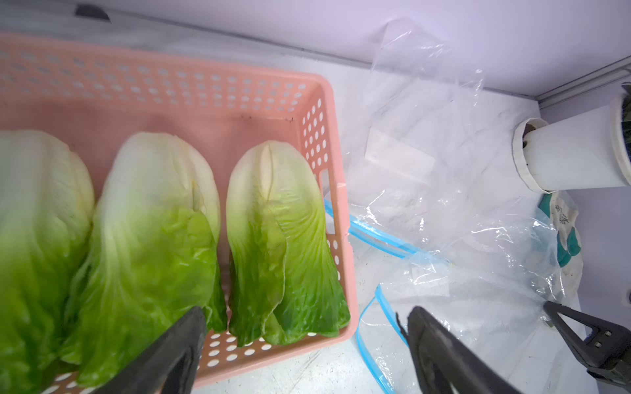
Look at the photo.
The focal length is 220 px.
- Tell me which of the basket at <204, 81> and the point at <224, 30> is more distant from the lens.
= point at <224, 30>
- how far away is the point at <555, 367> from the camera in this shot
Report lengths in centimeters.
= 44.8
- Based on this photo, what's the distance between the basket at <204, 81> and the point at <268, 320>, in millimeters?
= 215
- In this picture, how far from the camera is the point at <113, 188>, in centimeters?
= 16.1
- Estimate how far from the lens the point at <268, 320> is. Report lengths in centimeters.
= 16.5
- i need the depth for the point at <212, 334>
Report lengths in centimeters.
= 21.6
